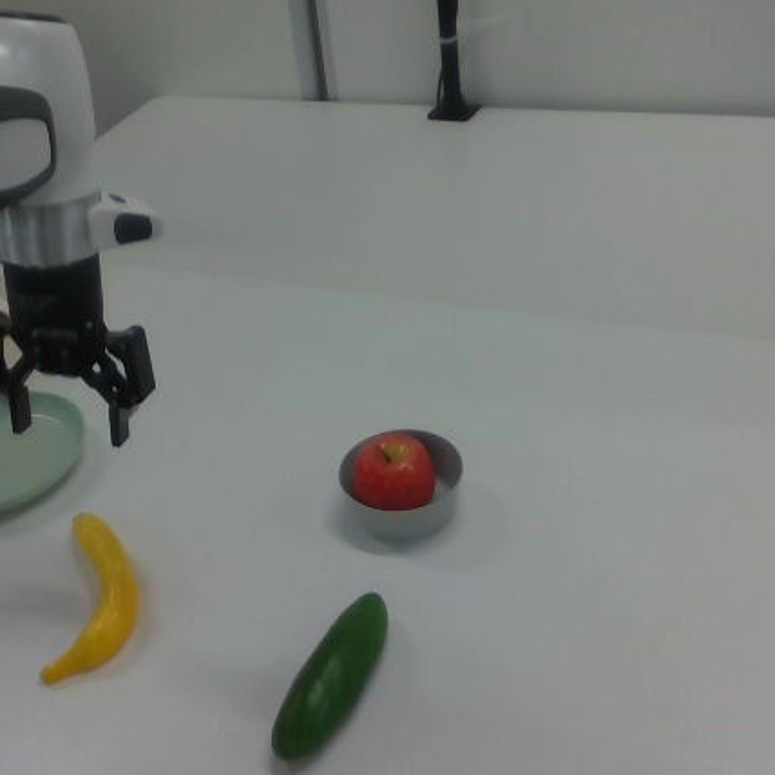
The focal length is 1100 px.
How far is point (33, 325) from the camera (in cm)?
85.7
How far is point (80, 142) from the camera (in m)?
0.813
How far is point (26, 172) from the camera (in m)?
0.754
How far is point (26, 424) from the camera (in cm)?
94.9
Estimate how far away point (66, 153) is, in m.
0.805
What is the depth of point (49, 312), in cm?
85.1
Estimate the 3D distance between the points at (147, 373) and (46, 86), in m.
0.247
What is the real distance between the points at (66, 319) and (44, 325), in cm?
1.7
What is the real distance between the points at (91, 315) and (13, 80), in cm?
20.0
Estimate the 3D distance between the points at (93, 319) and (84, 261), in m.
0.047
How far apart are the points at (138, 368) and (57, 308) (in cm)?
8.2
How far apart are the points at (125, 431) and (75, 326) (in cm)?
9.9
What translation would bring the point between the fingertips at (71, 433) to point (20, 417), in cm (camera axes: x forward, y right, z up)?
0.1, -4.4, 1.4
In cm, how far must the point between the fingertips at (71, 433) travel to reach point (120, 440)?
5.0
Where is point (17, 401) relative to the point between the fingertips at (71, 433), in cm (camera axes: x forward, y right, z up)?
-0.7, -4.5, 2.8
